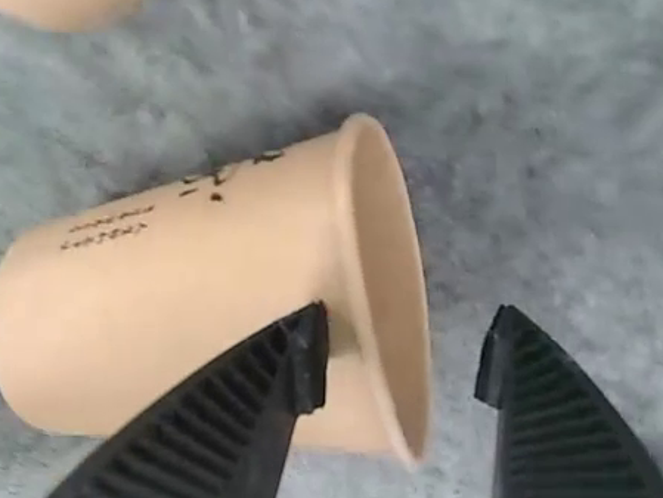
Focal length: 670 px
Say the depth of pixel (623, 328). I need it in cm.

Measured from the camera, pixel (623, 328) is 18.7 cm away.

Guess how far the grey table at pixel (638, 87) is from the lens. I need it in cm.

The estimated depth of the grey table at pixel (638, 87) from the camera is 15.3 cm.

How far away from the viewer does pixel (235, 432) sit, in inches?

Along the camera's viewing axis, pixel (235, 432) is 3.8 in out.

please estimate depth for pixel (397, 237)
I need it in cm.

From the lens, pixel (397, 237) is about 17.3 cm away.

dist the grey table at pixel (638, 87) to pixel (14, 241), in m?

The distance of the grey table at pixel (638, 87) from pixel (14, 241) is about 0.160 m.

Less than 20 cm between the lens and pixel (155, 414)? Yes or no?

Yes

